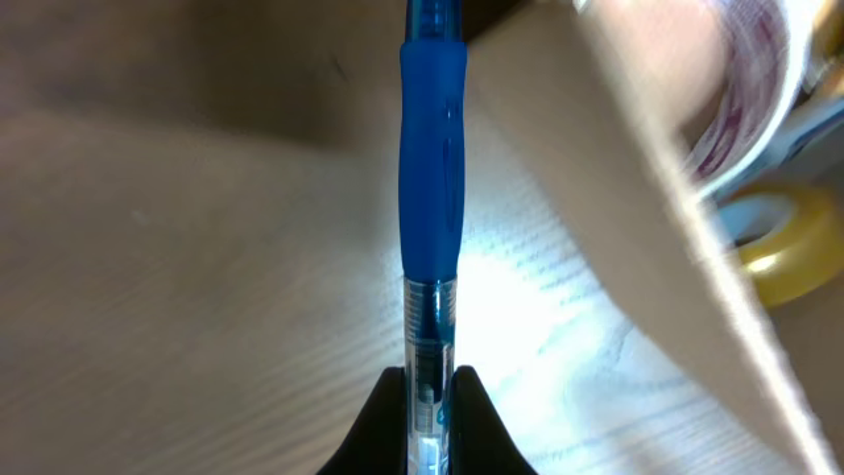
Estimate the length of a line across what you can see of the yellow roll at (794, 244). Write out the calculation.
True span ≈ 4.2 cm
Edges: (765, 183), (815, 288)
Span in pixels = √((815 − 765)² + (288 − 183)²) = 116 px
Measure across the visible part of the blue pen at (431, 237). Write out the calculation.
True span ≈ 1.1 cm
Edges: (401, 237), (461, 237)
Span in pixels = 461 − 401 = 60 px
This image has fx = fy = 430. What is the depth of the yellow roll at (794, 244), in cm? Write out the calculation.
Distance from the camera = focal length × true span / span in pixels = 430 × 4.2 / 116 = 15.6 cm
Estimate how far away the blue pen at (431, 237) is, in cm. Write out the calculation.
Distance from the camera = focal length × true span / span in pixels = 430 × 1.1 / 60 = 7.9 cm
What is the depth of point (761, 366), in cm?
21.7
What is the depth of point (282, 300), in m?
0.18
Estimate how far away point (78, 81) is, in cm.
14.8
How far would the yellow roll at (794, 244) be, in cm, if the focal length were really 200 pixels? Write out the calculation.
Distance from the camera = focal length × true span / span in pixels = 200 × 4.2 / 116 = 7.2 cm
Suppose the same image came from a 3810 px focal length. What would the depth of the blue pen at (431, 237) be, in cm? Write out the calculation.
Distance from the camera = focal length × true span / span in pixels = 3810 × 1.1 / 60 = 69.8 cm
